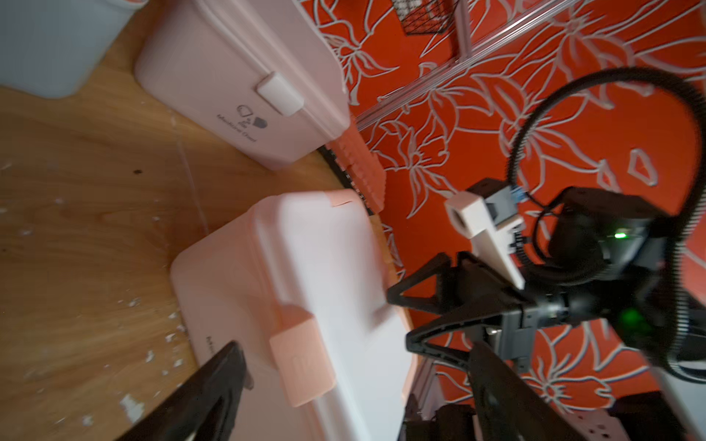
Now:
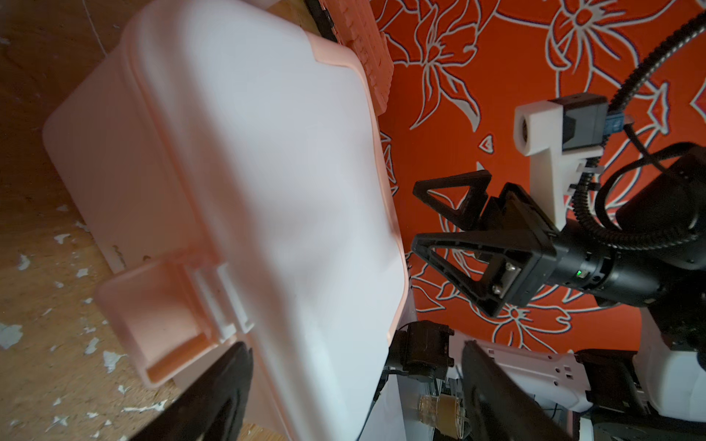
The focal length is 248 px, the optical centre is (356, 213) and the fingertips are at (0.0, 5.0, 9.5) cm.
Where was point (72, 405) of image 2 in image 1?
out of view
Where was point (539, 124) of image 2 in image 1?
[470, 214]
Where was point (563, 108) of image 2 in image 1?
[483, 198]
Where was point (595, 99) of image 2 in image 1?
[501, 185]
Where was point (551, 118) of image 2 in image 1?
[477, 208]
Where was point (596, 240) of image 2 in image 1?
[549, 283]
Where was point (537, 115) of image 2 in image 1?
[466, 208]
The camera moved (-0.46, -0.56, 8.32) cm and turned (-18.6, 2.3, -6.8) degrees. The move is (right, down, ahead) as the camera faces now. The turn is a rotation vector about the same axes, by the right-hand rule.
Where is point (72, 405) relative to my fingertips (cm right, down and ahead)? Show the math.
Same point in image 1: out of view, so can't triangulate
Estimated depth ≈ 14.7 cm
Right of the camera ≈ -17.0 cm
Down from the camera ≈ 10.7 cm
From the fingertips = (right, down, depth) - fingertips = (-17.0, 10.7, 14.7) - (0.0, 5.0, 9.5) = (-17.0, 5.7, 5.2) cm
Would closing now pinch that exact spot? no
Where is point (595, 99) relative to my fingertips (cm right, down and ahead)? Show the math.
Same point in image 1: (501, 185)
Lens distortion: small
Corrected for the turn = (501, 185) rotated by (18.6, -2.3, 6.8) degrees = (506, 118)
Disparity in x = 506 - 595 = -89 px
Pixels from centre = 506 - 356 = 150 px
Depth = (focal length · move right - pixels from centre · move ahead) / disparity = (248 · (-0.46) - 150 · 8.32) / (-89) = (-114.08 - 1248) / (-89) = -1362.08 / (-89) = 15.3 cm
Right of the camera ≈ 14.8 cm
Down from the camera ≈ -6.6 cm
From the fingertips = (right, down, depth) - fingertips = (14.8, -6.6, 15.3) - (0.0, 5.0, 9.5) = (14.8, -11.6, 5.8) cm
Would closing now pinch that exact spot? no
